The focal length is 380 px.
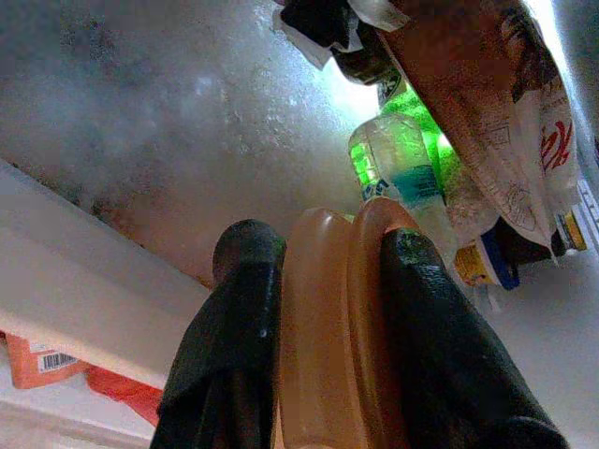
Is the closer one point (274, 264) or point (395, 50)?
point (274, 264)

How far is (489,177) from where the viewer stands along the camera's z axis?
25.3 centimetres

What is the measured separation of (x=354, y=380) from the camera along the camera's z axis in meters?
0.066

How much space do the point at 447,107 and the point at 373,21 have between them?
0.071 m

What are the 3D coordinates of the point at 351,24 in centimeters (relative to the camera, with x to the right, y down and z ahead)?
(2.8, -11.5, 21.8)

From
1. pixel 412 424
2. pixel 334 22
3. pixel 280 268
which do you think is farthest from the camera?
pixel 334 22

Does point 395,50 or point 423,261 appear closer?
point 423,261

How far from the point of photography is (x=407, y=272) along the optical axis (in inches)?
2.78

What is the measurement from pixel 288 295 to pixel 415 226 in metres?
0.044

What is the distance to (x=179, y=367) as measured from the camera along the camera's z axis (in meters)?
0.062

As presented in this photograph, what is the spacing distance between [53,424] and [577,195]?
0.441 meters

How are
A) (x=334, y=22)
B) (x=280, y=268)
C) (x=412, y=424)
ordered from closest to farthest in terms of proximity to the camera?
(x=412, y=424) → (x=280, y=268) → (x=334, y=22)

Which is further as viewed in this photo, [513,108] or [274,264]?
[513,108]

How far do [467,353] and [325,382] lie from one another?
0.024 metres

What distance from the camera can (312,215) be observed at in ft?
0.309

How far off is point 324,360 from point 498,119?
22.0 cm

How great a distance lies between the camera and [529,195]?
25.2cm

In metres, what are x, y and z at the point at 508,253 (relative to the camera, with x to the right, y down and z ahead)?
(0.204, 0.030, 0.373)

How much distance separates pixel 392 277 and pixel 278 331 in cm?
2.4

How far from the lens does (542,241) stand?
26.3 cm

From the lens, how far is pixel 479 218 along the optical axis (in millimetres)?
326

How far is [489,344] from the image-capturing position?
0.058 metres

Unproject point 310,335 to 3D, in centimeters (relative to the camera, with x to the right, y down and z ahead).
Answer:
(0.1, 2.1, 7.1)
